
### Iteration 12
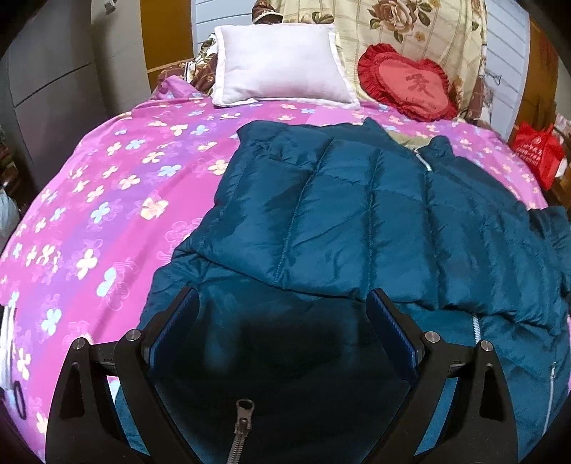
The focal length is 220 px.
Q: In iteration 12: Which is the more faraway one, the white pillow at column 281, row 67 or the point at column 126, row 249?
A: white pillow at column 281, row 67
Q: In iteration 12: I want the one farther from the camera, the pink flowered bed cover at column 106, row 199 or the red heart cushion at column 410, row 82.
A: red heart cushion

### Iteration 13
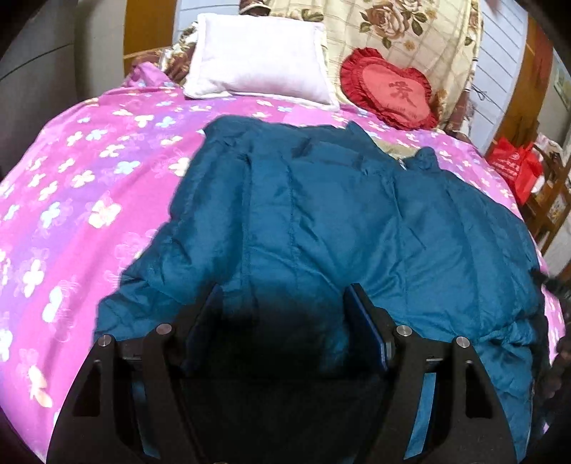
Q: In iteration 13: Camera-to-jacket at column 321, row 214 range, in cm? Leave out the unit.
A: 12.0
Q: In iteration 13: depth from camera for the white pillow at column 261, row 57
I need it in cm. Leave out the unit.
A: 43.6
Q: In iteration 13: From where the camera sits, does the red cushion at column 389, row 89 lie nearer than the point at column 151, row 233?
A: no
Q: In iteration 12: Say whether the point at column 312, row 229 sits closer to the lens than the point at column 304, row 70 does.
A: yes
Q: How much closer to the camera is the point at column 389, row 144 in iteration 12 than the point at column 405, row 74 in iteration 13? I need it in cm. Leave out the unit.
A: 32.5
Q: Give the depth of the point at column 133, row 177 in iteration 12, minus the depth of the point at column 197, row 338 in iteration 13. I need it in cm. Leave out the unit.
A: 21.0
